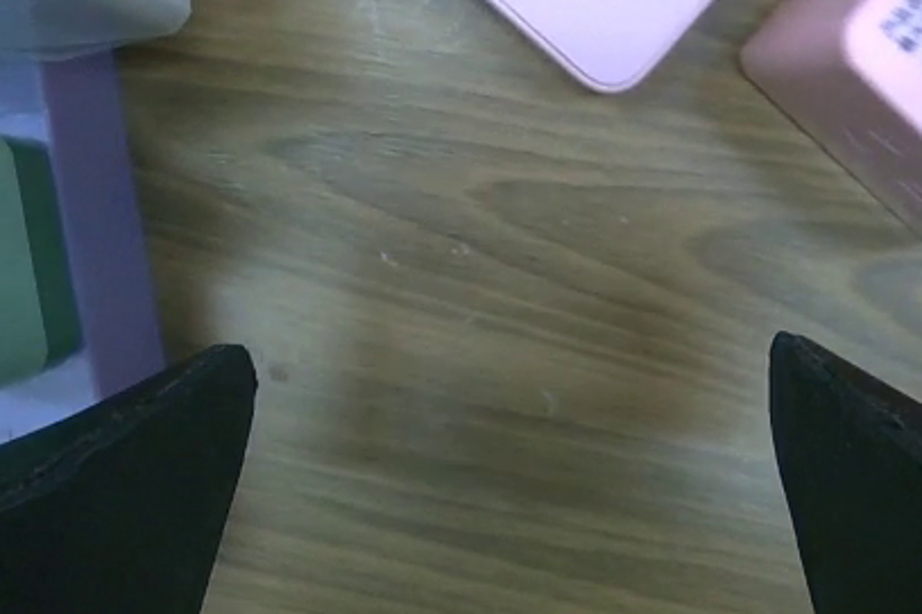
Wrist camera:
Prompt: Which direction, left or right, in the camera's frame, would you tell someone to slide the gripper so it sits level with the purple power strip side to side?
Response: Left.

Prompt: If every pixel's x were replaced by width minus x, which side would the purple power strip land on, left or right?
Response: Right.

